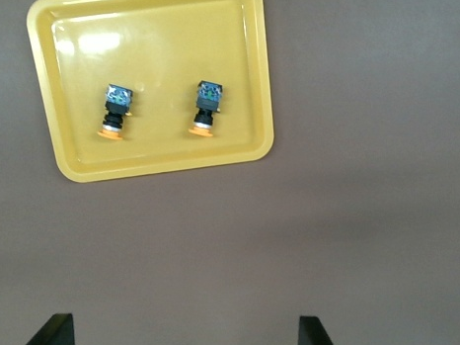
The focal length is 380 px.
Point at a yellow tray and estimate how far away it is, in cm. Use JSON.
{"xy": [157, 40], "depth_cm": 57.3}
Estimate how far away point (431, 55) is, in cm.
60.2
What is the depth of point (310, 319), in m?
0.14
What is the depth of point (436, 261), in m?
0.69
